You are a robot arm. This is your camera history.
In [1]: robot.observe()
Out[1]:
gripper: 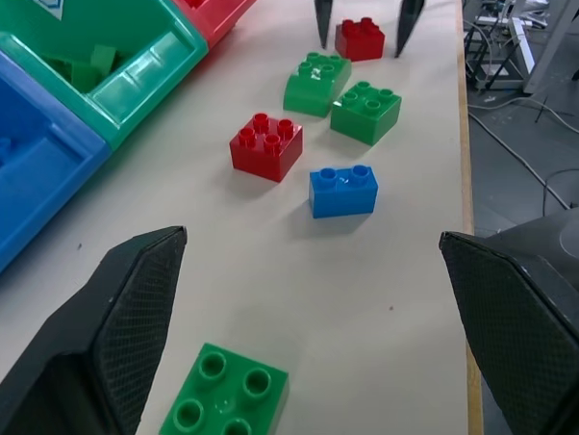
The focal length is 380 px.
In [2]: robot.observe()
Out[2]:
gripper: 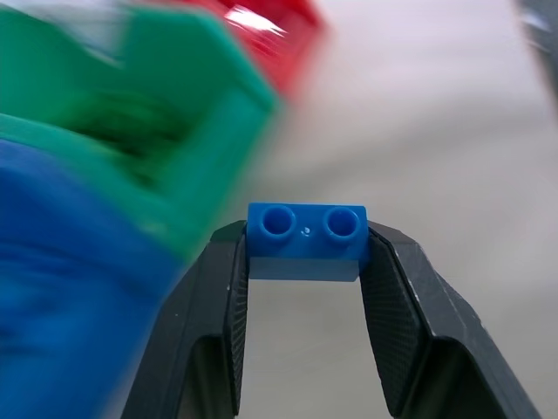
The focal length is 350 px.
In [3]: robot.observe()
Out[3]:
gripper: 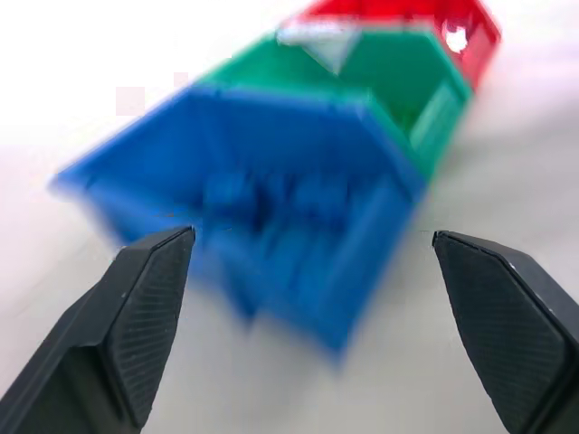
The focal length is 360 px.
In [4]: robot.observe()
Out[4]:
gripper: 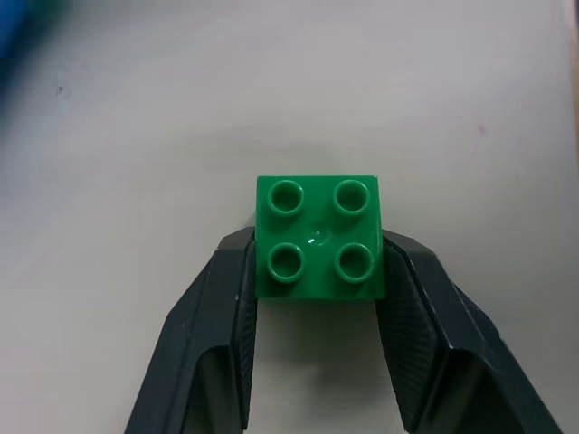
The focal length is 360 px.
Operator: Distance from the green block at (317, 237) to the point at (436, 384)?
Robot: 4.0 centimetres
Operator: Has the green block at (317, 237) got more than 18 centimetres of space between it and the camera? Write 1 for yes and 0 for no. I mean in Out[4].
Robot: 0
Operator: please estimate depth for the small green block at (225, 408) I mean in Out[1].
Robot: 11.9 centimetres
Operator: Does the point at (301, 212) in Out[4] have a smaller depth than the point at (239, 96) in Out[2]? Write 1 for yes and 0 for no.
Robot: 1
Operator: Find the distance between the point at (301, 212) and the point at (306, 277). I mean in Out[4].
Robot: 1.6 centimetres
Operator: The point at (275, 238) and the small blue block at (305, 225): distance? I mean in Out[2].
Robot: 0.9 centimetres
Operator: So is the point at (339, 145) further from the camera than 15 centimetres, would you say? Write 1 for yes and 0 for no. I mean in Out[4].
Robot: 0
